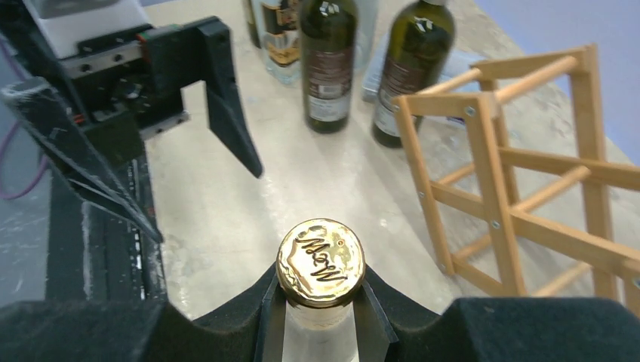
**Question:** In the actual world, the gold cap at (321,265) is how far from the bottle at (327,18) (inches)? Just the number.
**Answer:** 12.9

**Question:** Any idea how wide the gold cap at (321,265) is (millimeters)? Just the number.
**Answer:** 27

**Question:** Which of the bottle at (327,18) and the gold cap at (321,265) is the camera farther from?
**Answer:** bottle

